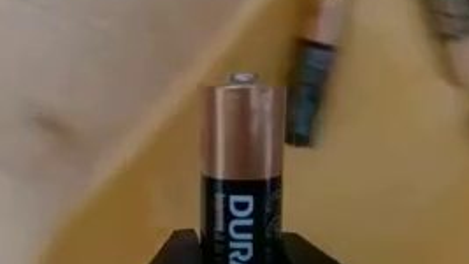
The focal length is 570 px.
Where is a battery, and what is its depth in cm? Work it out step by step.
Position in the image: (243, 104)
Edges: (201, 221), (280, 224)
Apparent span = sqrt((280 - 201)^2 + (224 - 221)^2) = 79 px
True span ≈ 1.3 cm
Depth = focal length * true span / apparent span = 570 * 1.3 / 79 = 9.4 cm
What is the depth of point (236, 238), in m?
0.09
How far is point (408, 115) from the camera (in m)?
0.19
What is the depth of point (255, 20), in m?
0.18
